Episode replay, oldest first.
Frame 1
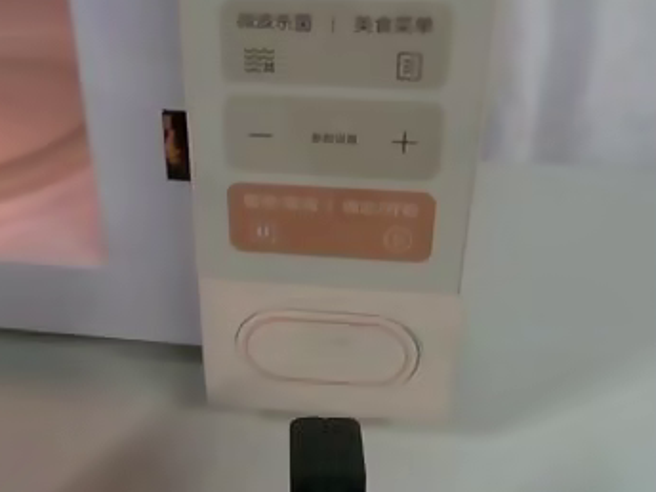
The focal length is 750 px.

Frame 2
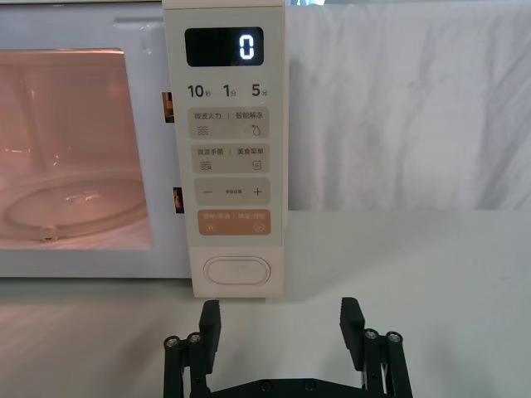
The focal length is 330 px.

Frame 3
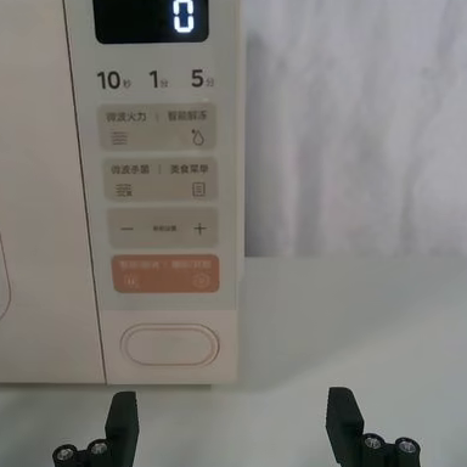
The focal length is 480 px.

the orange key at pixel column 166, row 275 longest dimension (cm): 6
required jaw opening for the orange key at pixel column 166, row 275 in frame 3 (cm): 2
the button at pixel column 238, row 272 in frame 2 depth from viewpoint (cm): 28
